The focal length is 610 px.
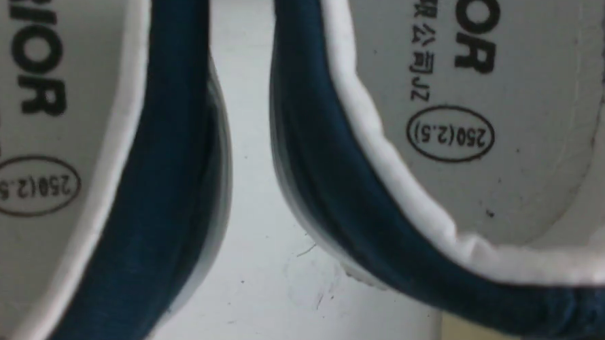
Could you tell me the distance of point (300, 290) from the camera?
0.22 metres

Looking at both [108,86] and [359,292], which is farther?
[359,292]

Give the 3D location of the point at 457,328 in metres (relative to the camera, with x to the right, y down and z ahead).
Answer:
(0.054, 0.055, 0.212)

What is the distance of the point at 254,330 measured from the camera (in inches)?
8.67

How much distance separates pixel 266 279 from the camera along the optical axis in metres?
0.22

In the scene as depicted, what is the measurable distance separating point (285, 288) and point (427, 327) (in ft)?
0.18

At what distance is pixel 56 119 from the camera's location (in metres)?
0.11

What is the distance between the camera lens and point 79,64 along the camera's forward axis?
0.11 meters

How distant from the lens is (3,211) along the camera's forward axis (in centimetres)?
10.8

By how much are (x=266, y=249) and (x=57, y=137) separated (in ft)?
0.39

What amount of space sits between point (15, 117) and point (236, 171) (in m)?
0.11

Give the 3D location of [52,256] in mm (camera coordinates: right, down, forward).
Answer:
(-43, 15, 108)

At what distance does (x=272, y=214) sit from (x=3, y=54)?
12.5 centimetres

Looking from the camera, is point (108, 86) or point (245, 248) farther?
point (245, 248)

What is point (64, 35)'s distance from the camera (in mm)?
108

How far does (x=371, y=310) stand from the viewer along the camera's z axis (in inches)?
8.82

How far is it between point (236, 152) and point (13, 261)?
0.12 m

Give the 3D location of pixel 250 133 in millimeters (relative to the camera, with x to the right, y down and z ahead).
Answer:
(-18, -13, 219)

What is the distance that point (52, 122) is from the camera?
0.11 metres

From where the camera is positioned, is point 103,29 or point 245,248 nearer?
point 103,29
